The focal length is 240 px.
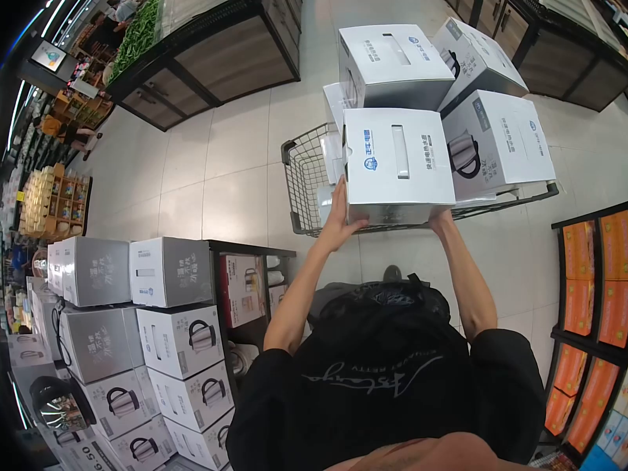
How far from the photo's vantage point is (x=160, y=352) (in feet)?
1.72

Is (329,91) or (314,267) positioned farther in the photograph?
(329,91)

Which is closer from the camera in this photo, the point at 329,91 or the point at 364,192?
the point at 364,192

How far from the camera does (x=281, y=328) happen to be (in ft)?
1.42

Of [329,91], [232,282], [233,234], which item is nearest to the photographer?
[329,91]

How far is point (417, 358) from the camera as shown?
0.894 feet

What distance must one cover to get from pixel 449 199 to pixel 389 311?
0.776 ft

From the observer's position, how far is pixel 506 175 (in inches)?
12.07

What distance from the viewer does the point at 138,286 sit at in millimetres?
564

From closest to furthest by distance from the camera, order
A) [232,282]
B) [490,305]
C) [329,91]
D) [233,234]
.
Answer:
[490,305]
[329,91]
[232,282]
[233,234]

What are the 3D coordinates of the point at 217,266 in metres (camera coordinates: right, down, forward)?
(-0.331, 0.103, 0.774)

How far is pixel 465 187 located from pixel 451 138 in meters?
0.14

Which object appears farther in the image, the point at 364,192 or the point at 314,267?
the point at 314,267

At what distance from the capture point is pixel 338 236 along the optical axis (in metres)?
0.50

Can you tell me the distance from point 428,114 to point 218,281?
2.535 feet

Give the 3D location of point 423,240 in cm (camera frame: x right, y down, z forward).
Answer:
(60.3, 2.7, 124.4)

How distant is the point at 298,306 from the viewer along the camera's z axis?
18.05 inches

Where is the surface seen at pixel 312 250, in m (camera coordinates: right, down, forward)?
(-0.002, 0.031, 0.502)

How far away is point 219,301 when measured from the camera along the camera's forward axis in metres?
0.75

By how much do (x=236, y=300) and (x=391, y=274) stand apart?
91.6 cm

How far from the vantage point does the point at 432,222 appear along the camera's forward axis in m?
0.49

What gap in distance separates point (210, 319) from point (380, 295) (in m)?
0.52

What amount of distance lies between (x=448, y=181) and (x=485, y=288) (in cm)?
22.5
